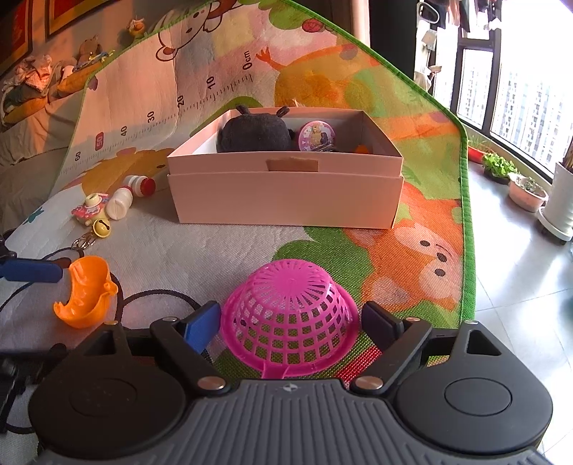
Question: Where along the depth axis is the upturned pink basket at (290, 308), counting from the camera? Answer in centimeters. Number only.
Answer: 11.3

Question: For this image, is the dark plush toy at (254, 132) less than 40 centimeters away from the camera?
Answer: yes

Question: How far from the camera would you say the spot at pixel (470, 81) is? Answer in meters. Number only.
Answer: 2.025

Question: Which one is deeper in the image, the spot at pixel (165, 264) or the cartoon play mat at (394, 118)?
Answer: cartoon play mat at (394, 118)

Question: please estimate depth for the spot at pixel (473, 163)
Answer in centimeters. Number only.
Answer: 177.9

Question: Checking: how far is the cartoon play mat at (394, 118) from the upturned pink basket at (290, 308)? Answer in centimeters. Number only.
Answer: 39.8

